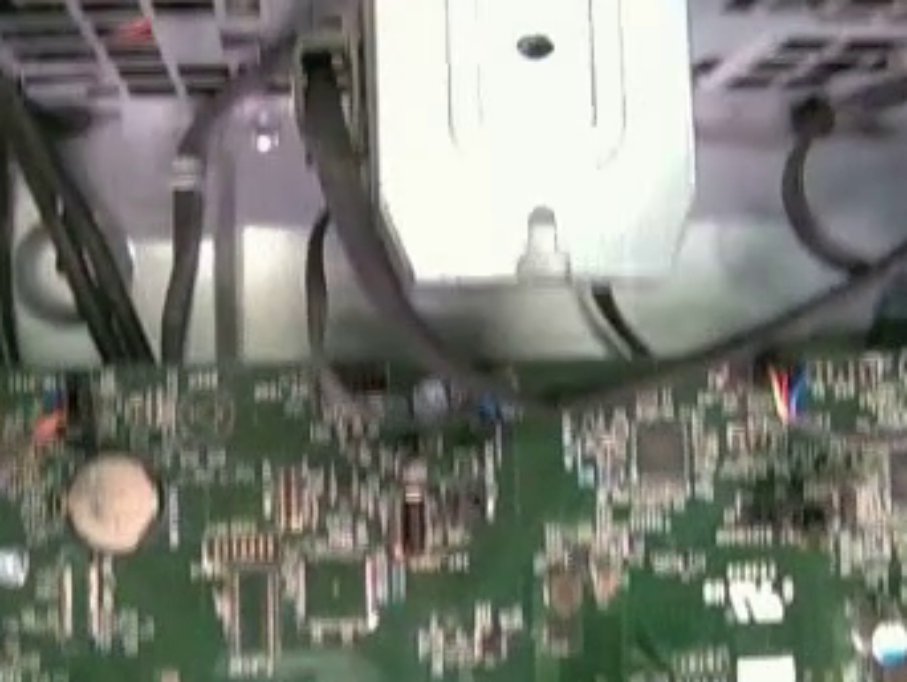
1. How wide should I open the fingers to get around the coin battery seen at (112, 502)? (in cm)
2.1 centimetres
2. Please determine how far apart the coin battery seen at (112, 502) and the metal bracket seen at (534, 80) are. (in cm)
12.9 centimetres
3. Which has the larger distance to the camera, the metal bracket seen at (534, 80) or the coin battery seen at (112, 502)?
the coin battery
